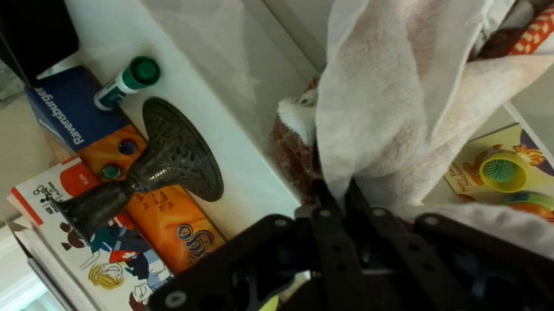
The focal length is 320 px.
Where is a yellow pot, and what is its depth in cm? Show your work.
Pixel: (504, 186)
Edges: (498, 191), (508, 151)
Span in the image = √((508 − 498)² + (191 − 151)²) = 41 px
True span ≈ 6.1 cm
Distance from the camera = focal length × true span ÷ span in the image = 320 × 6.1 ÷ 41 = 47.6 cm
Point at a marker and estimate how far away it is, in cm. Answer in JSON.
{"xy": [128, 81], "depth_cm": 19.9}
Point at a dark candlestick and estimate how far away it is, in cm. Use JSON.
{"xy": [151, 173], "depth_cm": 22.4}
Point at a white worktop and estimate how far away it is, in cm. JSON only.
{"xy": [244, 190], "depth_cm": 21.5}
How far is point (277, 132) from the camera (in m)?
0.162
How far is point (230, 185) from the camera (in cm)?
22.5
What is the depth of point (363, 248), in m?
0.131
